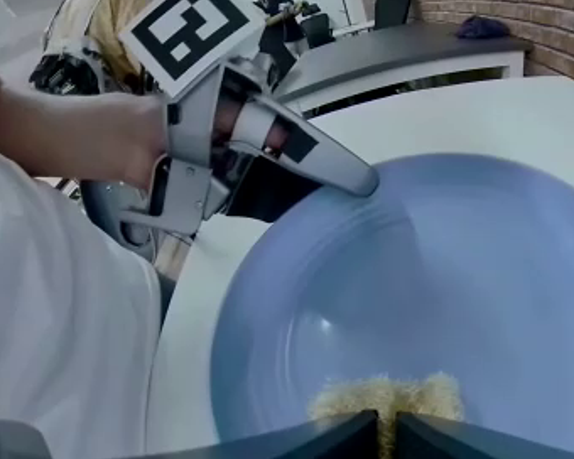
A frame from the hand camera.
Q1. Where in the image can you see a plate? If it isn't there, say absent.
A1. x=490, y=289

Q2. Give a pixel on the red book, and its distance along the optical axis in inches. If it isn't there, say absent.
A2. absent

